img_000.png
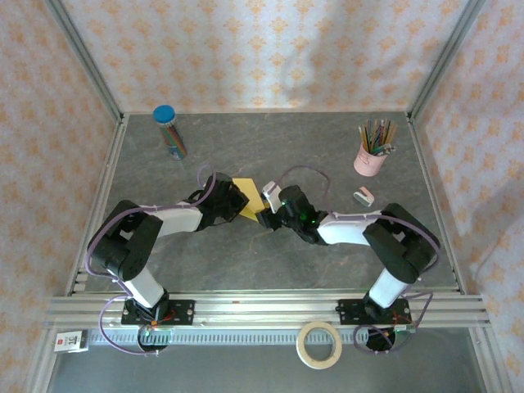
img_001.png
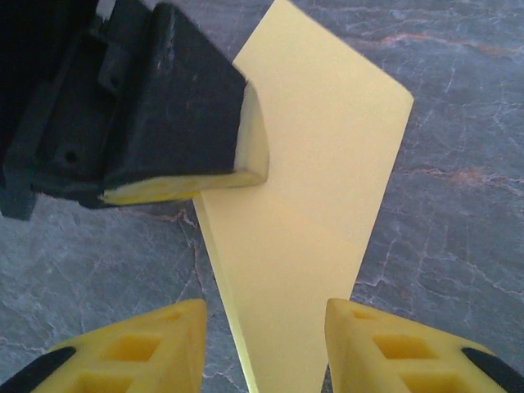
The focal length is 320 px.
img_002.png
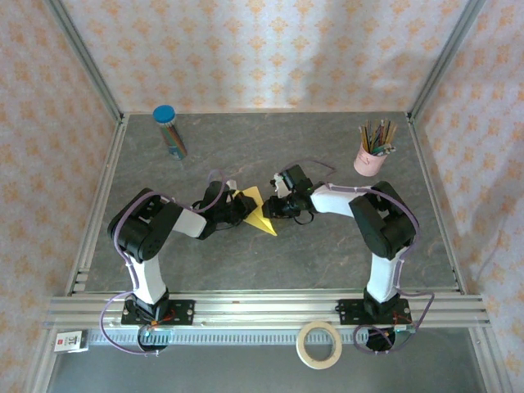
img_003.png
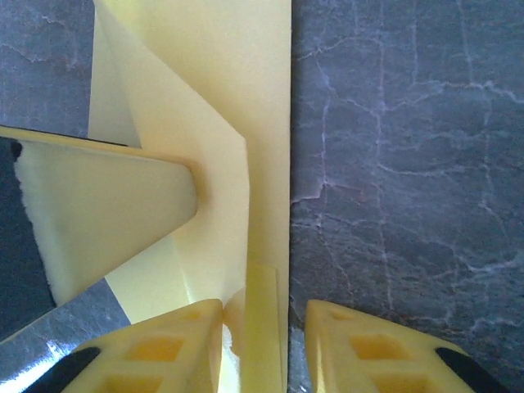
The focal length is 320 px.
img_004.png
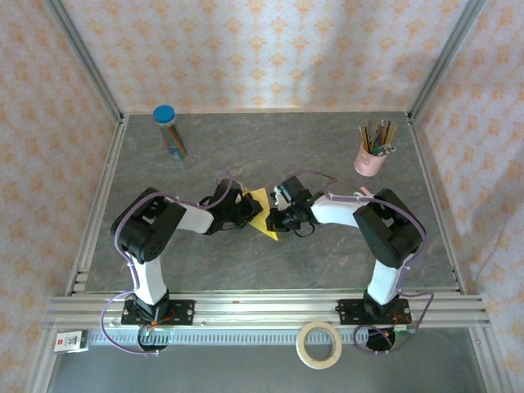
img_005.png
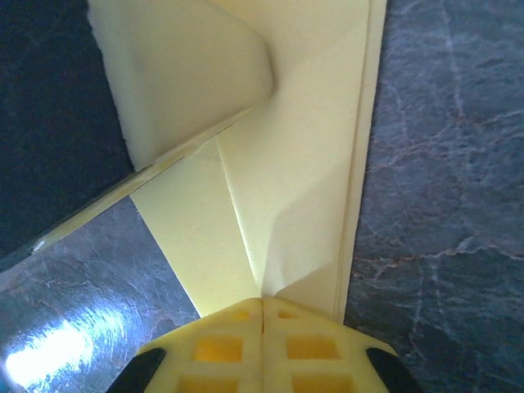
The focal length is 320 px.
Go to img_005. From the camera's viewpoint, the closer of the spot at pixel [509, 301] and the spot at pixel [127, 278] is the spot at pixel [509, 301].
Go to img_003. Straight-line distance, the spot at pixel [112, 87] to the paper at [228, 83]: 0.068 metres.
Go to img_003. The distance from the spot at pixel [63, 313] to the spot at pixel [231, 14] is 0.185 metres.
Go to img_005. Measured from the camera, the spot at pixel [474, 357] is 0.066 metres away.
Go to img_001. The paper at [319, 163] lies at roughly 0.153 metres from the camera.
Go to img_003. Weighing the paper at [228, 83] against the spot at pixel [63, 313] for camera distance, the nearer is the paper at [228, 83].
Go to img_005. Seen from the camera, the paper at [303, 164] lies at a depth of 0.078 metres.
